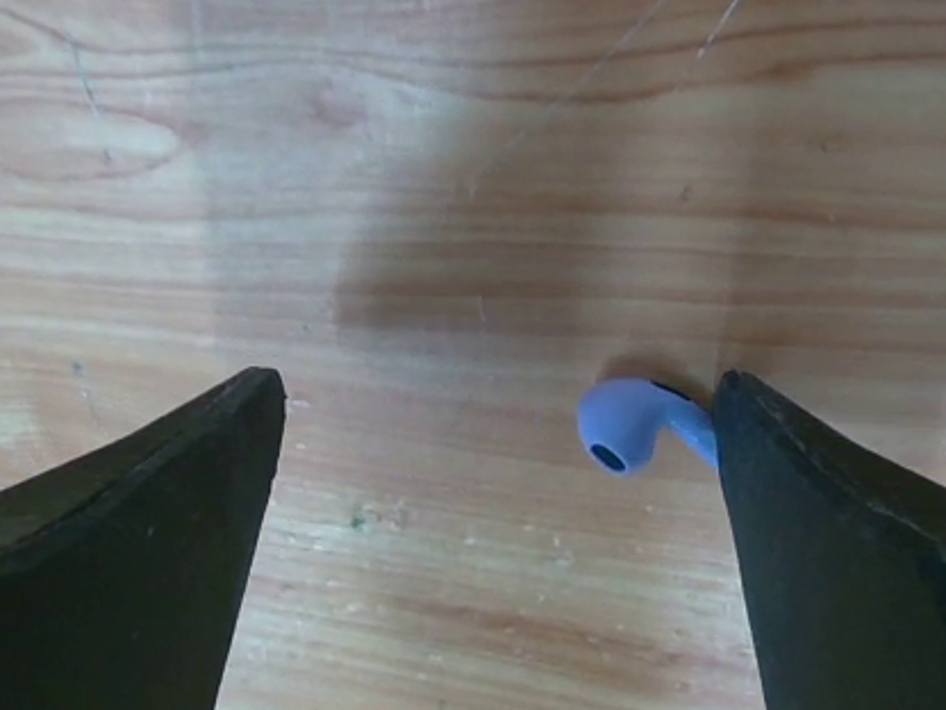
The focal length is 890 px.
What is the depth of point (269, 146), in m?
0.151
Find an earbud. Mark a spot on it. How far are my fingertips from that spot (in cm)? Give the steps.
Where the fingertips would meet: at (496, 395), depth ≈ 14.9 cm
Earbud: at (624, 415), depth ≈ 14.5 cm
Forward = object depth - fingertip depth = 14.5 - 14.9 = -0.4 cm
Right of the fingertips ≈ 2.1 cm
Down from the fingertips ≈ 0.3 cm
Straight-line distance = √(forward² + right² + down²) = √((-0.4)² + 2.1² + 0.3²) = 2.2 cm
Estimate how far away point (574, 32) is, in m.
0.131
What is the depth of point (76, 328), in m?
0.179
